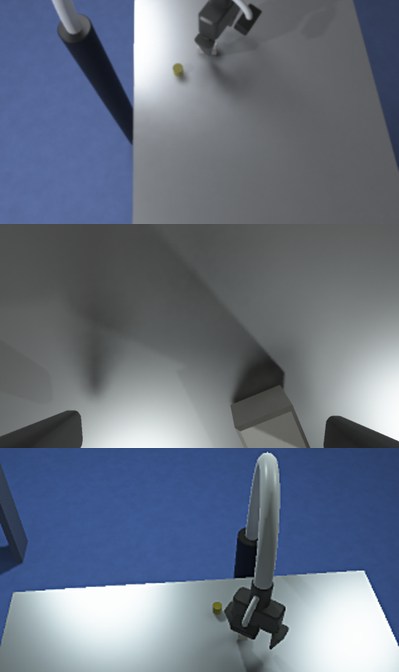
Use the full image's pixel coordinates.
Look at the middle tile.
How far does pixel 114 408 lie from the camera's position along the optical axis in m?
0.15

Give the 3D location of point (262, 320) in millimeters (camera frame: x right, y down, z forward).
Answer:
(26, -7, 137)

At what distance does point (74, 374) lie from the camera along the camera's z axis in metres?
0.14

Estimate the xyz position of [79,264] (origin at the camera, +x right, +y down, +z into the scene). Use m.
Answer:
(-0.049, -0.029, 0.132)

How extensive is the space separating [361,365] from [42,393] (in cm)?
14.1

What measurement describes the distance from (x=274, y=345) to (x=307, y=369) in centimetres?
1.9

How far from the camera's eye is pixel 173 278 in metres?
0.13

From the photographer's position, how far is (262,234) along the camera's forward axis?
0.13m

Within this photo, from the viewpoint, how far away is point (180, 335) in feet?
0.45

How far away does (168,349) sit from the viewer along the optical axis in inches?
5.50

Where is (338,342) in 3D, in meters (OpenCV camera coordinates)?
(0.059, 0.003, 0.139)

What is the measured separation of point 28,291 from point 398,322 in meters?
0.15

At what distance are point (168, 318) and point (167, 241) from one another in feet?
0.10

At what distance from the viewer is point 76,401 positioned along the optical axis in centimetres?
14.5

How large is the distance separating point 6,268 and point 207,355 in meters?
0.09

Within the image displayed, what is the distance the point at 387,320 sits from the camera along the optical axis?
0.14 meters

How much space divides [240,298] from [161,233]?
0.135 ft

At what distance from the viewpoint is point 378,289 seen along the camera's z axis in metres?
0.13
